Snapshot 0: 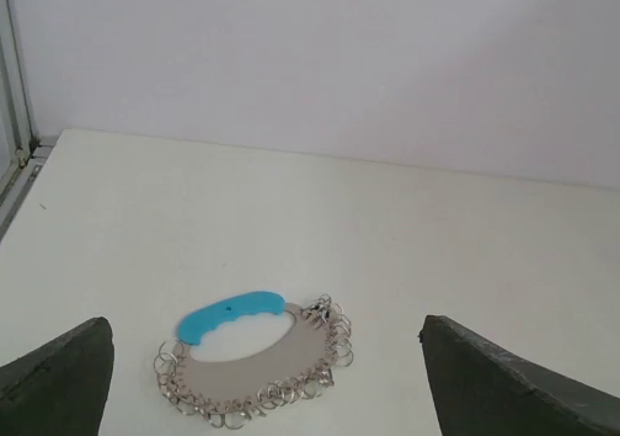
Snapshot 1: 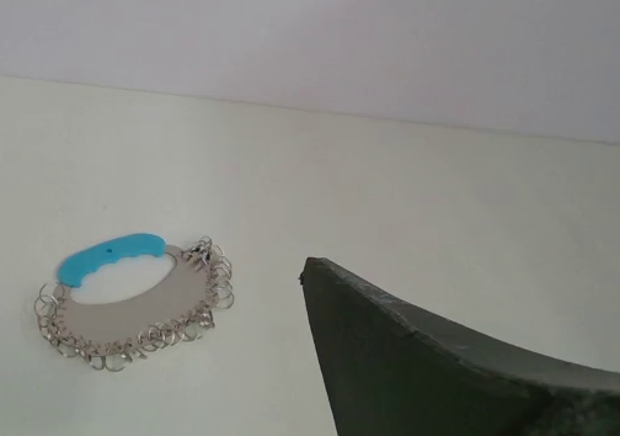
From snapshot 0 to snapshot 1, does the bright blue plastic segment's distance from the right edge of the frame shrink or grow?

grow

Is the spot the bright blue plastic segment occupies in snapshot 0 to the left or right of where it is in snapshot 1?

right

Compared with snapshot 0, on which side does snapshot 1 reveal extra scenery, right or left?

right

